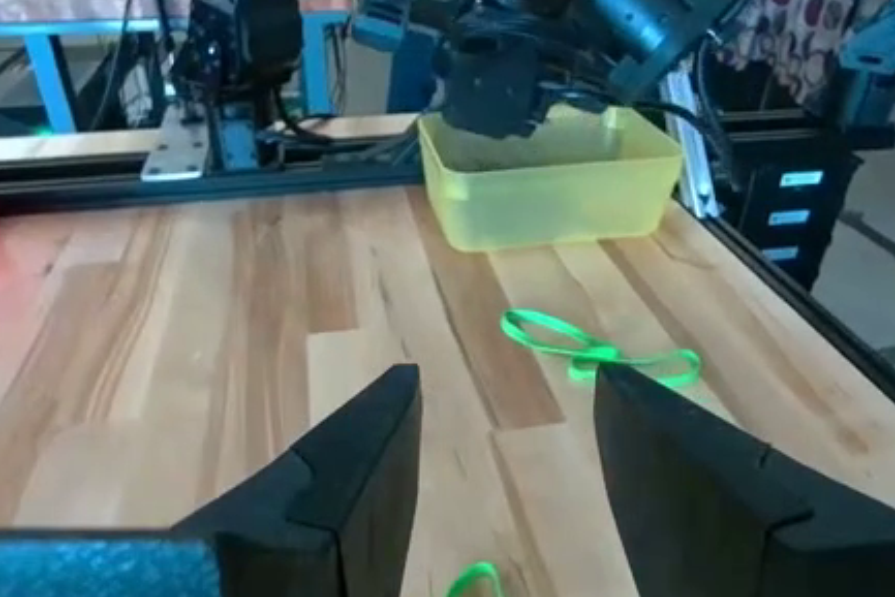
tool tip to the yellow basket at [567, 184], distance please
384mm
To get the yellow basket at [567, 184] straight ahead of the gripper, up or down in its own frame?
down
